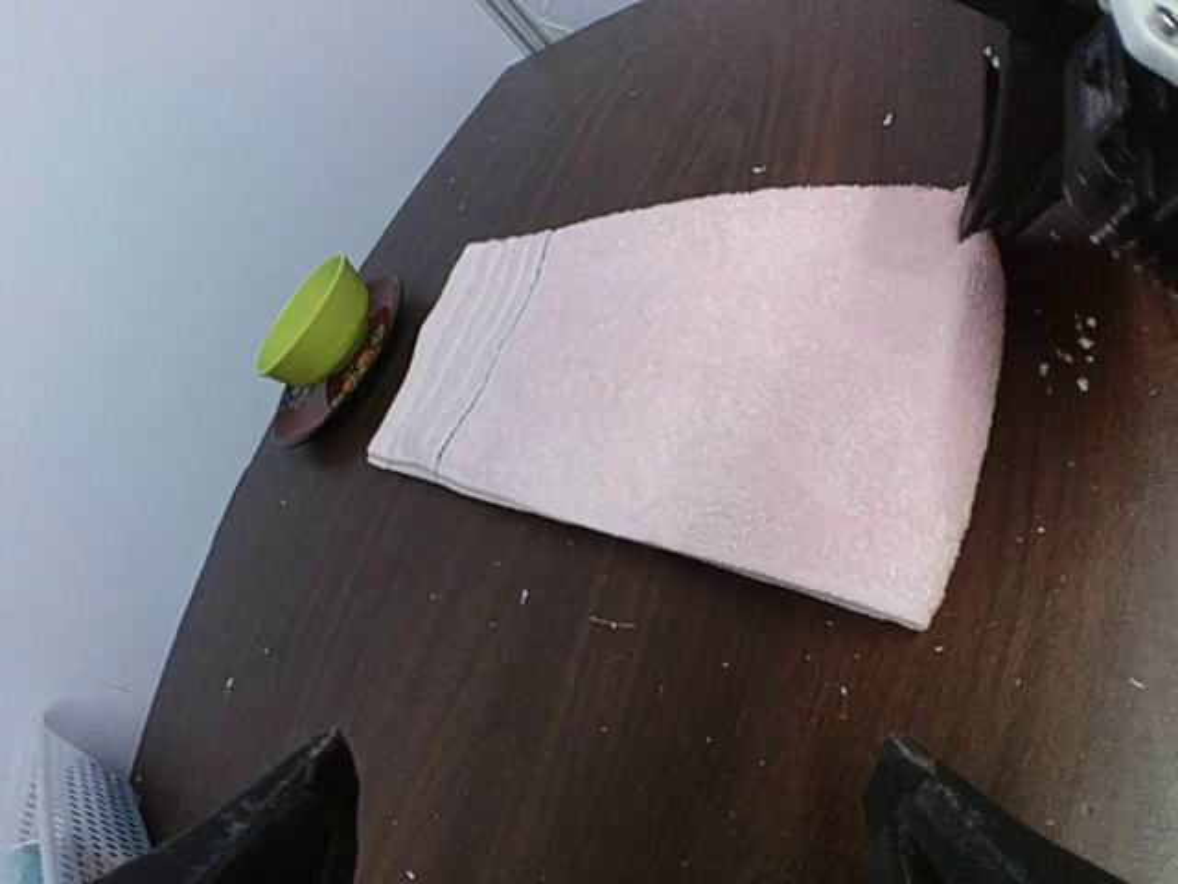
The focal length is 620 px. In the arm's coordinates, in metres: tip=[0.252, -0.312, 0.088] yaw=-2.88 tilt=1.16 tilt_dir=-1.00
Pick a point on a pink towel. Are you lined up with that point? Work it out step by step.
Pink towel: pixel (742, 382)
Going straight down, the gripper lands at: (775, 803)
Offset right in the picture ~ 0.013 m, after correcting for the viewing angle (in raw pixels, the point is left of the landing spot)
Offset up in the picture ~ 0.127 m
Picture right, in the arm's axes = (cos(yaw), sin(yaw)) = (cos(-2.88), sin(-2.88)) = (-0.966, -0.259)
Picture up, in the arm's axes = (-sin(yaw), cos(yaw)) = (0.259, -0.966)
Move = offset right * picture right + offset up * picture up = 0.013 * (-0.966, -0.259) + 0.127 * (0.259, -0.966) = (0.020, -0.126) m
New position = tip + move = (0.252, -0.312) + (0.020, -0.126) = (0.272, -0.438) m
Distance to move = sqrt(0.020**2 + (-0.126)**2) = 0.128 m
Lined up (within 0.02 m)? 0.128 >= 0.02, so no
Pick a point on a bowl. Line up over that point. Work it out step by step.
Bowl: pixel (317, 332)
Going straight down, the gripper lands at: (775, 803)
Offset right in the picture ~ -0.257 m
Offset up in the picture ~ 0.293 m
Picture right, in the arm's axes = (cos(yaw), sin(yaw)) = (cos(-2.88), sin(-2.88)) = (-0.966, -0.259)
Picture up, in the arm's axes = (-sin(yaw), cos(yaw)) = (0.259, -0.966)
Move = offset right * picture right + offset up * picture up = -0.257 * (-0.966, -0.259) + 0.293 * (0.259, -0.966) = (0.324, -0.216) m
New position = tip + move = (0.252, -0.312) + (0.324, -0.216) = (0.576, -0.528) m
Distance to move = sqrt(0.324**2 + (-0.216)**2) = 0.389 m
Lined up already (within 0.02 m)? 0.389 >= 0.02, so no
